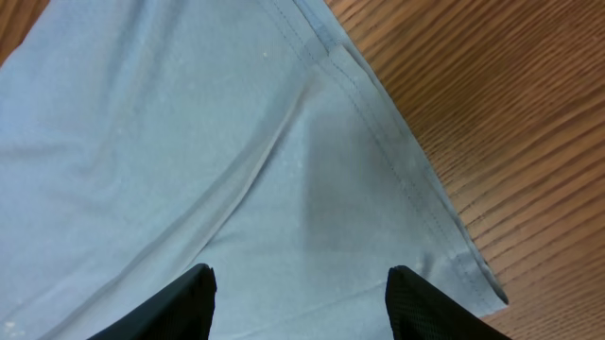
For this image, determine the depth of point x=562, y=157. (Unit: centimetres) 17.2
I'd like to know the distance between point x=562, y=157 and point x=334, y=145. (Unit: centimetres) 13.0
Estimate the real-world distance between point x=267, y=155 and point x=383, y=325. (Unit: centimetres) 15.5
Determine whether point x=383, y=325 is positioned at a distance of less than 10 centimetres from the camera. no
